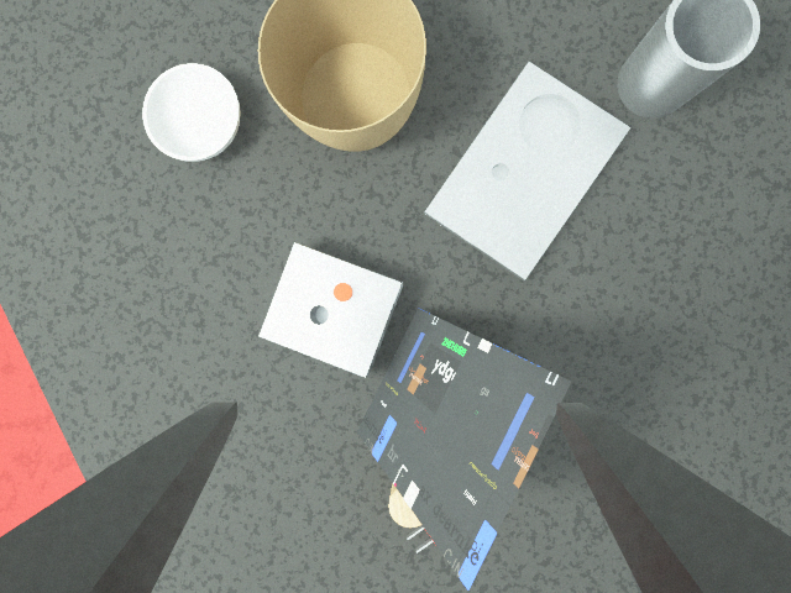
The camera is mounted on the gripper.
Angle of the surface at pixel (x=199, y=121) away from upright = 90 deg
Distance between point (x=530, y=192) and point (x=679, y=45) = 16.5 centimetres
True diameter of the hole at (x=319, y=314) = 1.5 centimetres
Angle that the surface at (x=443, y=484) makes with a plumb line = 26 deg
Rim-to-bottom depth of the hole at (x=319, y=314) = 2.6 centimetres
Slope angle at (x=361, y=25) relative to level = 77 deg
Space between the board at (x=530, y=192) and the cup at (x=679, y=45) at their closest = 1.6 centimetres
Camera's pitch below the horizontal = 87 deg
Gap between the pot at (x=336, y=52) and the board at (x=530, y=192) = 5.5 centimetres
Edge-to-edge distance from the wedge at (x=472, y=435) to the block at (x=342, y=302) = 1.2 centimetres
